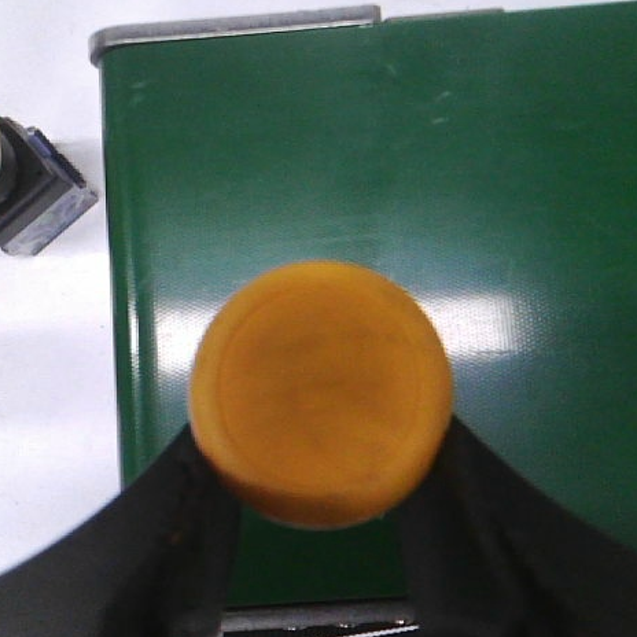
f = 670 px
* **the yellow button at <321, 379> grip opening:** 1.5 inches.
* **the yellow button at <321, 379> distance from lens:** 3.8 inches.
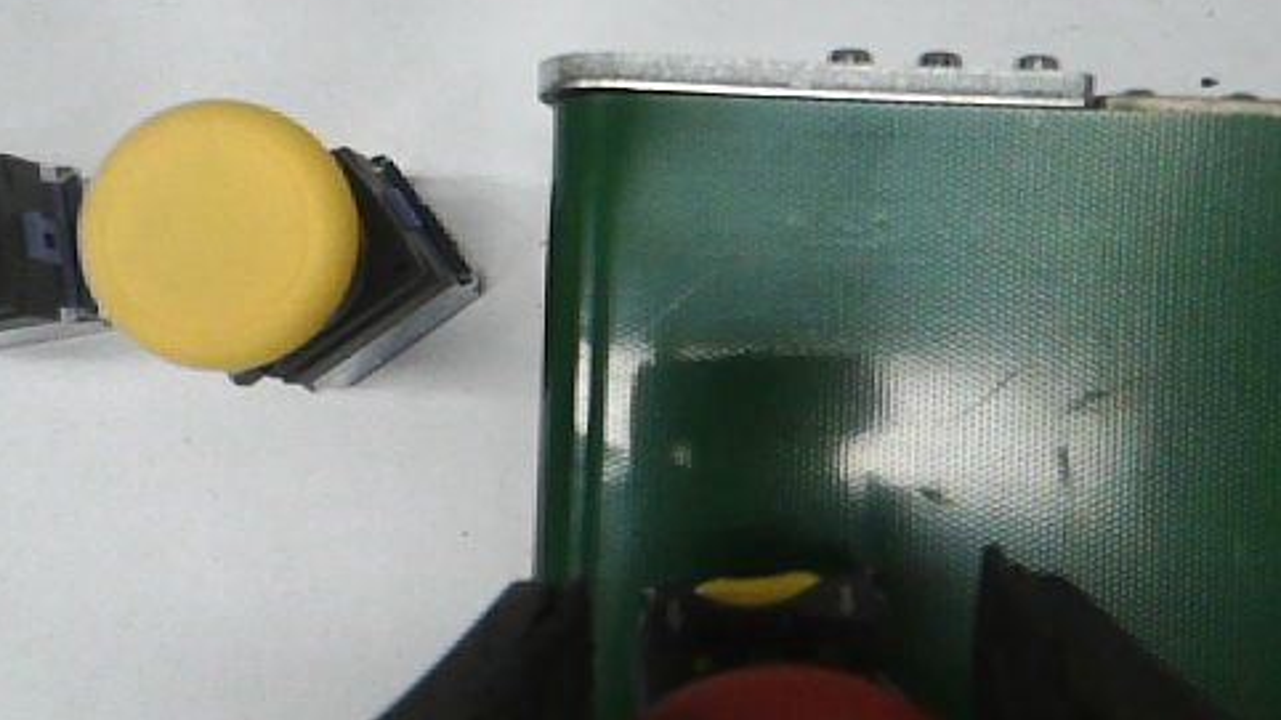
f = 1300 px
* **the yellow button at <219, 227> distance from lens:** 7.2 inches.
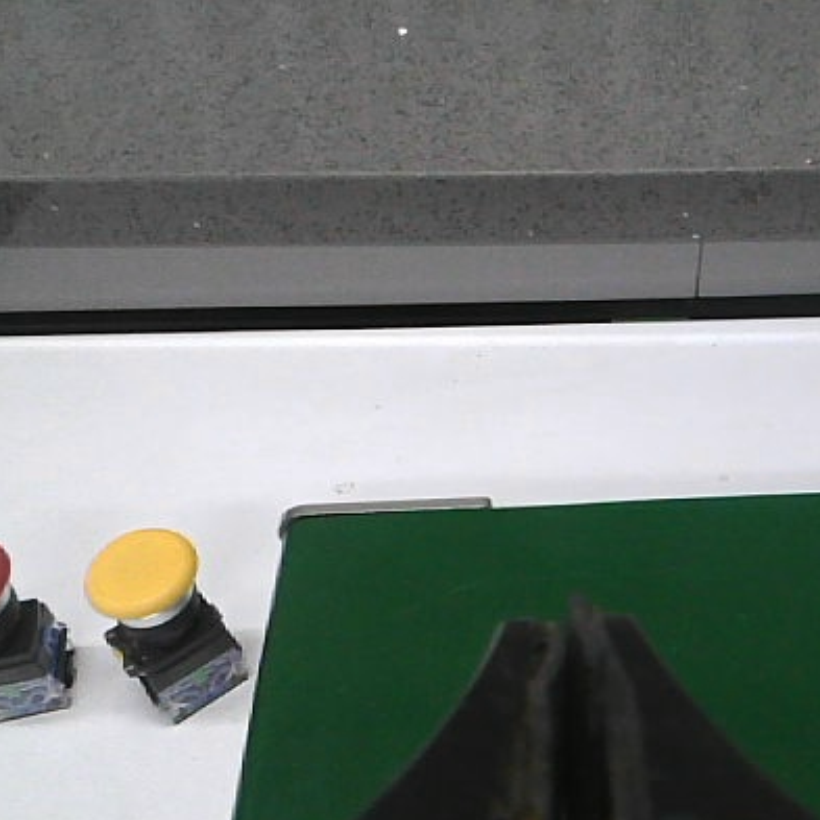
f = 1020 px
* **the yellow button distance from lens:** 14.2 inches.
